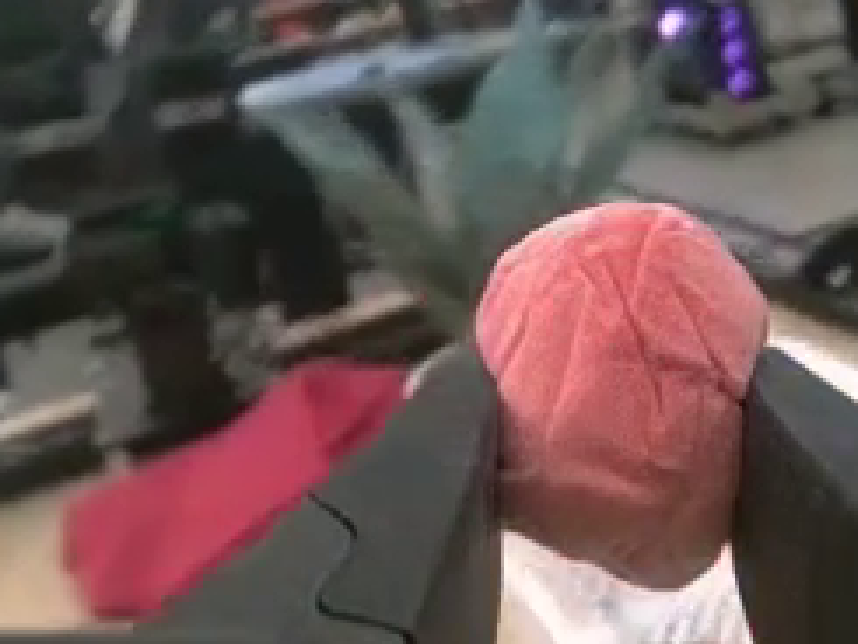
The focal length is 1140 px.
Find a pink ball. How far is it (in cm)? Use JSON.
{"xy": [625, 309], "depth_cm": 10.2}
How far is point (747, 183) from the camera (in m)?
4.287
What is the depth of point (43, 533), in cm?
65.0
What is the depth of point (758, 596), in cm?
9.2
